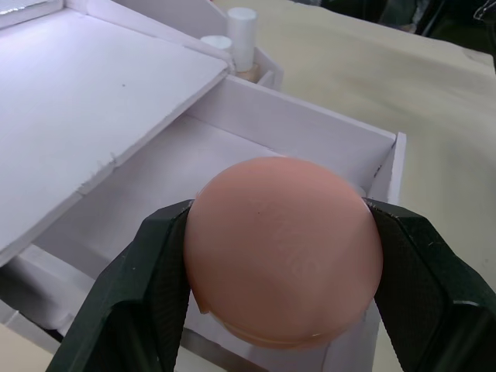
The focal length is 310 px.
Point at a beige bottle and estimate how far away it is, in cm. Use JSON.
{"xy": [283, 251], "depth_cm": 7.3}
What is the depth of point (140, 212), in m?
0.156
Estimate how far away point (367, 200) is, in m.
0.091
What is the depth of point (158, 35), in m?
0.200
